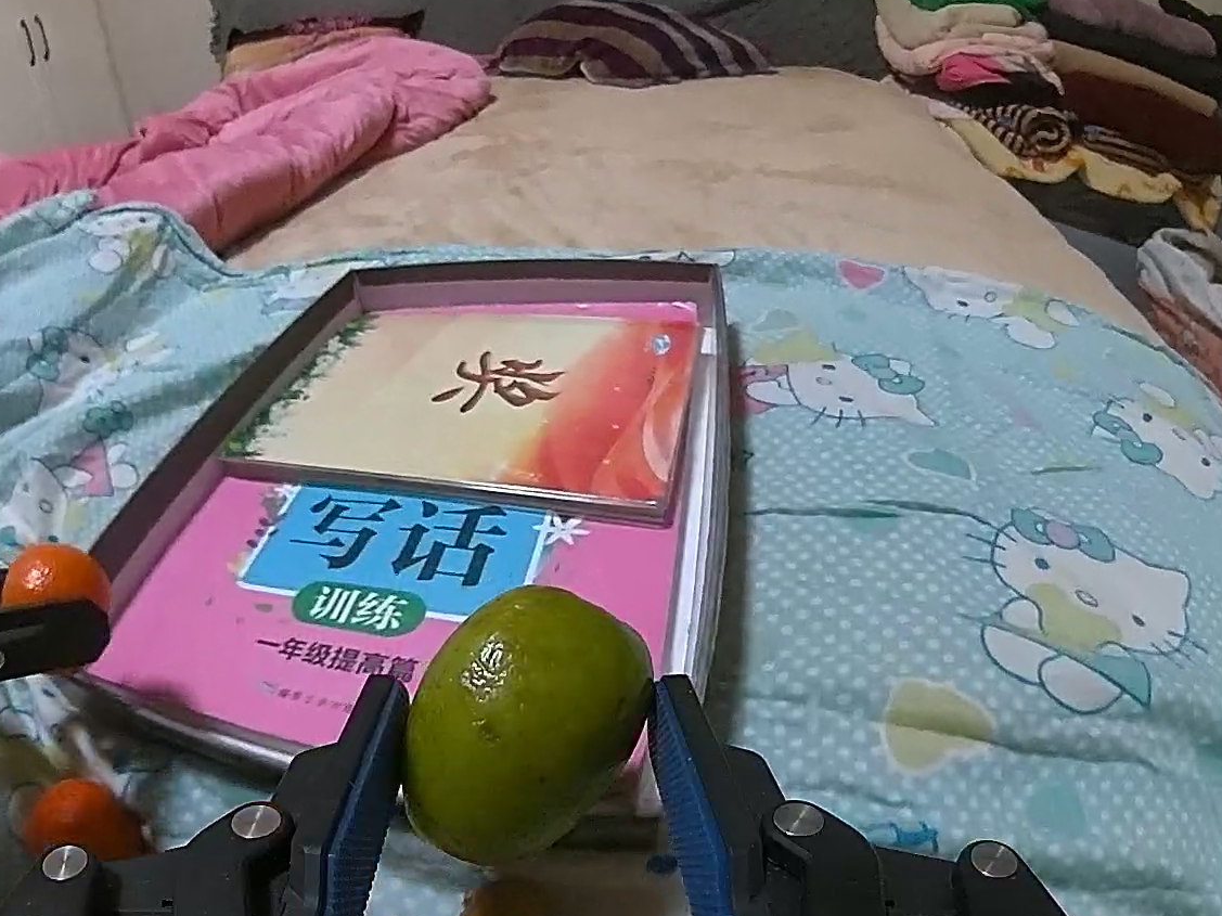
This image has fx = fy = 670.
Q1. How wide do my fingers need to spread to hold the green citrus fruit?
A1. 0.037 metres

